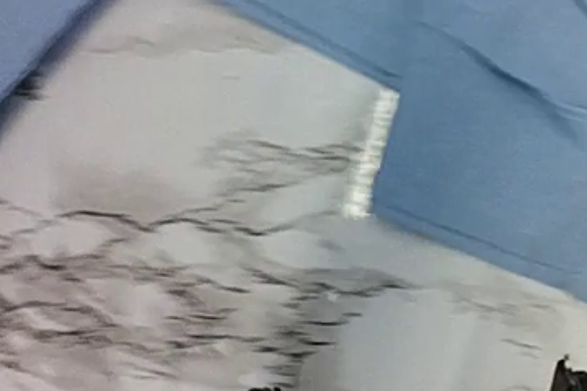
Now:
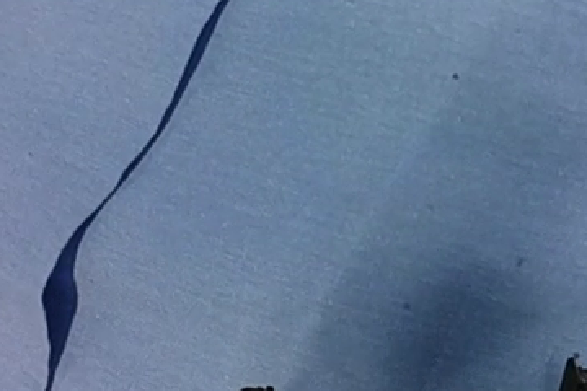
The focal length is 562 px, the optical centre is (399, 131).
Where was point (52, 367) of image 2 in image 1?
out of view
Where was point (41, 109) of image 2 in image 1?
out of view
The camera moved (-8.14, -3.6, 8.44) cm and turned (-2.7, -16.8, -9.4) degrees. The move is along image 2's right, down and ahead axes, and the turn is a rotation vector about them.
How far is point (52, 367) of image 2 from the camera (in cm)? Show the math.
Match in image 1: out of view, so can't triangulate
Depth ≈ 13.7 cm
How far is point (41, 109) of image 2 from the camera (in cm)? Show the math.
Match in image 1: out of view, so can't triangulate
Depth ≈ 15.1 cm
